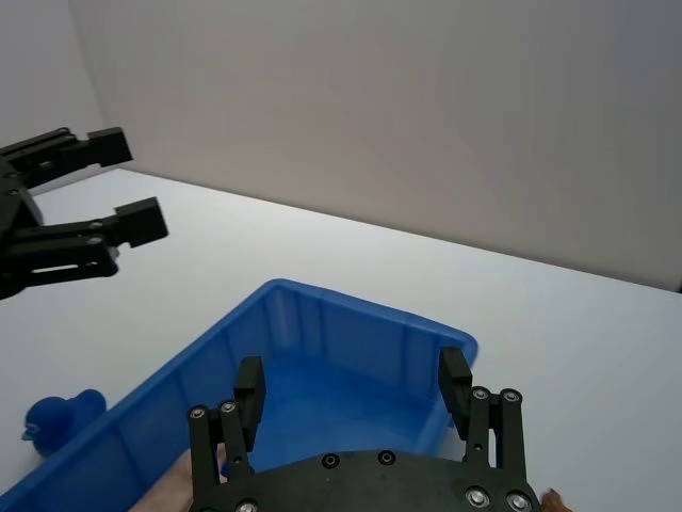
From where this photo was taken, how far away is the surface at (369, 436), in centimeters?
29.9 centimeters.
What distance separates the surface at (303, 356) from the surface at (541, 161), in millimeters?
It comes to 314 millimeters.
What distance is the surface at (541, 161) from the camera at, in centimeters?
Roughly 43.6 centimeters.
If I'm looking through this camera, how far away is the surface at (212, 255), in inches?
Looks like 20.8 inches.
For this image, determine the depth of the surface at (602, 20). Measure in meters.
Looks like 0.360 meters.
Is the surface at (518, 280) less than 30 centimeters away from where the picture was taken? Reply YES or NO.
NO
